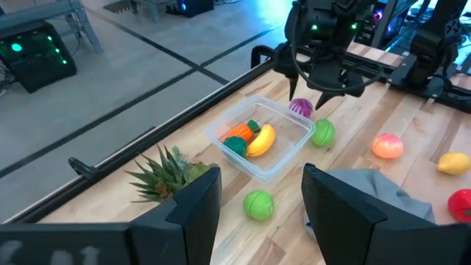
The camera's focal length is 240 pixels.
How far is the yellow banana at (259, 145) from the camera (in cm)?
53.5
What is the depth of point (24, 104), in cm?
206.3
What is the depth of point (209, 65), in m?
2.407
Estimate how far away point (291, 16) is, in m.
0.405
